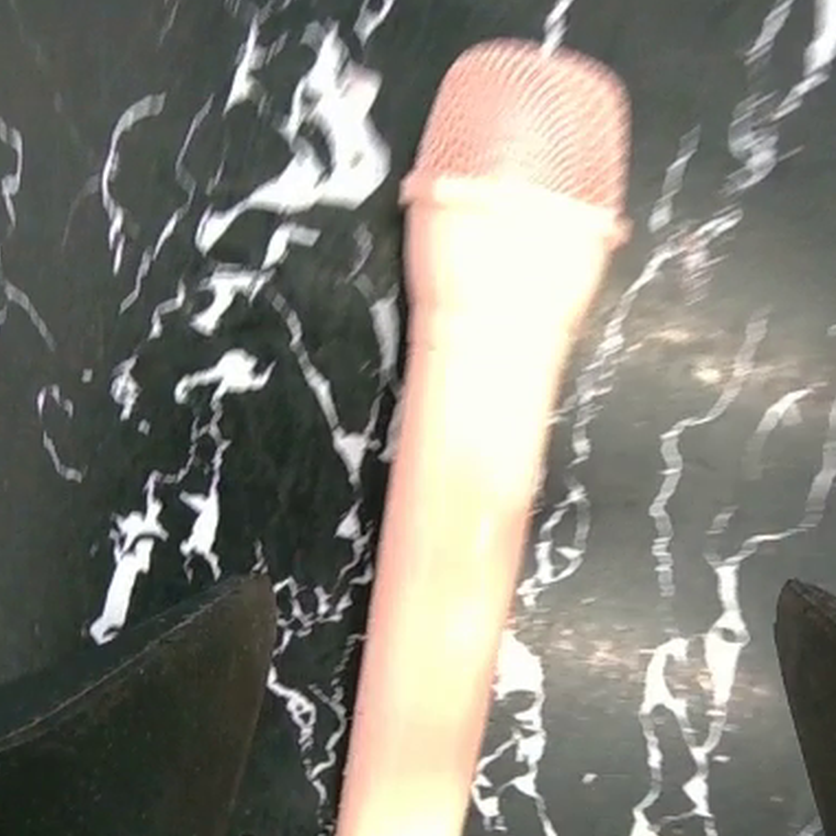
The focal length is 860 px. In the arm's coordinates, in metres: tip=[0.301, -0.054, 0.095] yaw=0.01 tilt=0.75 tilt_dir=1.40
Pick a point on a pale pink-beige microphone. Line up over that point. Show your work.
Pale pink-beige microphone: at (514, 189)
Spot straight below the gripper: (490, 547)
Error right in the image ≈ 0.004 m
Error up in the image ≈ 0.076 m
Image right, in the arm's axes = (cos(yaw), sin(yaw)) = (cos(0.01), sin(0.01)) = (1.000, 0.010)
Image up, in the arm's axes = (-sin(yaw), cos(yaw)) = (-0.010, 1.000)
Move = error right × image right + error up × image up = 0.004 × (1.000, 0.010) + 0.076 × (-0.010, 1.000) = (0.003, 0.076) m
Target = tip + move = (0.301, -0.054) + (0.003, 0.076) = (0.304, 0.022) m
Distance to move = √(0.003² + 0.076²) = 0.076 m
Lined up to begin with (within 0.02 m)? 0.076 ≥ 0.02, so no
